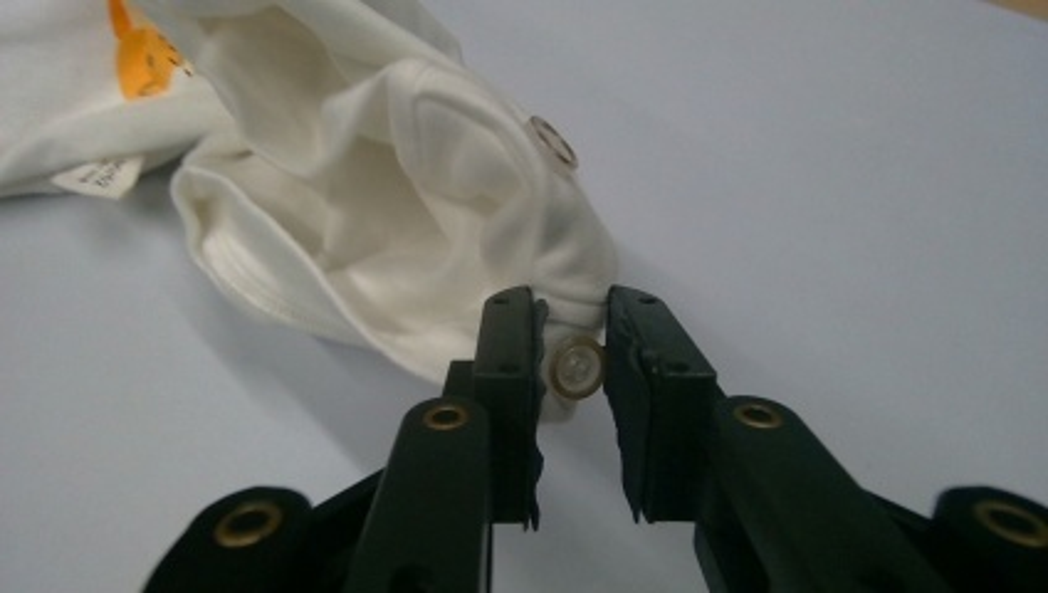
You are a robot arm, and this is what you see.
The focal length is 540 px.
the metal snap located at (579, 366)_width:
1.0 cm
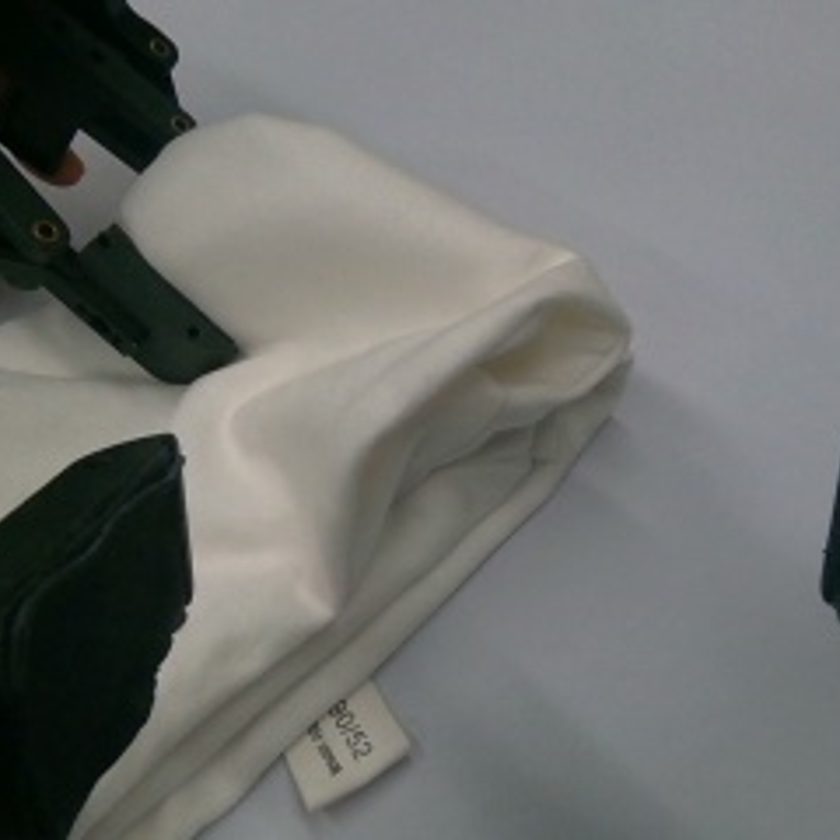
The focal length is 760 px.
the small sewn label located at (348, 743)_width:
1.5 cm
